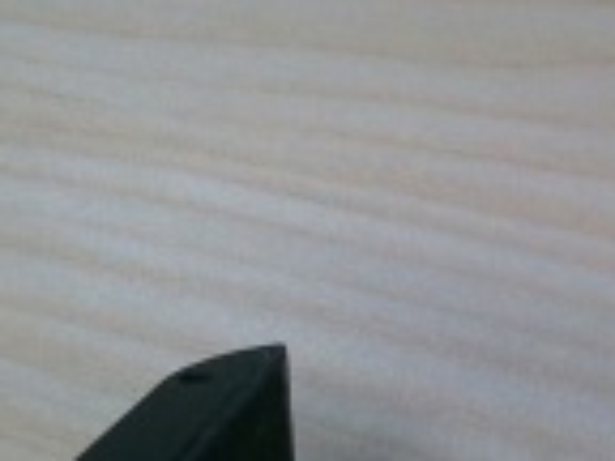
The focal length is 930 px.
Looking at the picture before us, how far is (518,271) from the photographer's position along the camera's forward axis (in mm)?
118

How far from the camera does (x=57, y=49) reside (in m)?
0.158

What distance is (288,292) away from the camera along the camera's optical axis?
123 mm

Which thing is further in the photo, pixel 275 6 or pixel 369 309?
pixel 275 6

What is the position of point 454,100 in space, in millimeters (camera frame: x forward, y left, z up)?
(137, -22, 19)

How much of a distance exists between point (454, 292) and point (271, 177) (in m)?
0.032

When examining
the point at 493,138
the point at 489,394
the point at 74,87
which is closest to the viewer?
the point at 489,394

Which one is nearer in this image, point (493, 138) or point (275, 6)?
point (493, 138)

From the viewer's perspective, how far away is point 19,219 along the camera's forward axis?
0.457 ft

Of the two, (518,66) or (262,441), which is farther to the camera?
(518,66)

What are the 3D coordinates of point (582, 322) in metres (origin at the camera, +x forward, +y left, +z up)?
(0.112, -0.034, -0.011)

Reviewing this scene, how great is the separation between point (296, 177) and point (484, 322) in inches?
1.39

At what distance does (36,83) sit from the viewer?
15.5cm

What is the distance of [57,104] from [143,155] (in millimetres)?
18

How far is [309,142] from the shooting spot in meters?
0.138

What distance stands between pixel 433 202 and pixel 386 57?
29mm

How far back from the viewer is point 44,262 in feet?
0.440

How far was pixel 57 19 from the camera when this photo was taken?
163 mm

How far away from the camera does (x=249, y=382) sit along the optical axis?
0.080 m

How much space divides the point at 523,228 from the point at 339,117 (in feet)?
0.109

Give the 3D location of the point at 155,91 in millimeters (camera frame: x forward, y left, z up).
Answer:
(149, 21, 20)

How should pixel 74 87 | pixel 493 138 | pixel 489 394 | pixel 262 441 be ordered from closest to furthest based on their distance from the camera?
pixel 262 441 → pixel 489 394 → pixel 493 138 → pixel 74 87

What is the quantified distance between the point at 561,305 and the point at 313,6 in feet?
0.219
